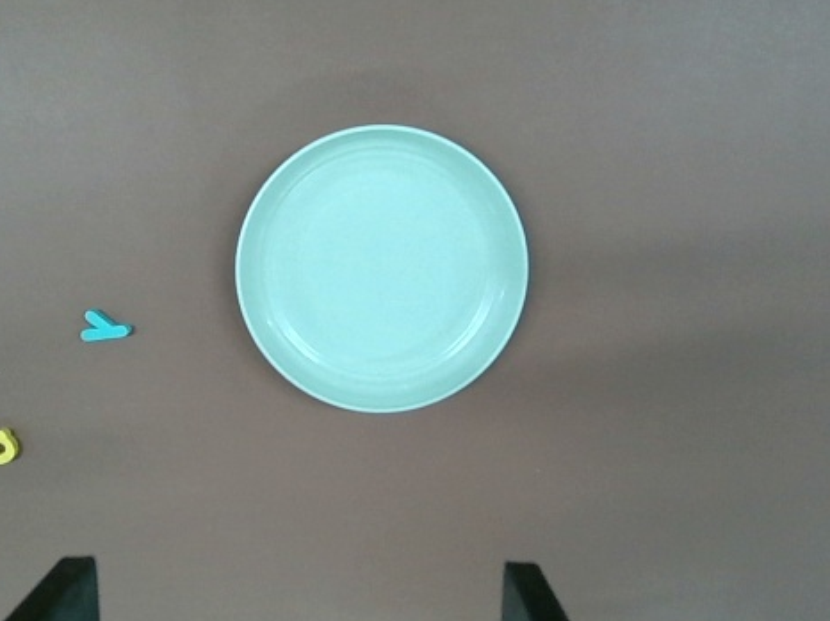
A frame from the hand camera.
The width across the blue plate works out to 20 centimeters.
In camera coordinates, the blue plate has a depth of 49 centimeters.
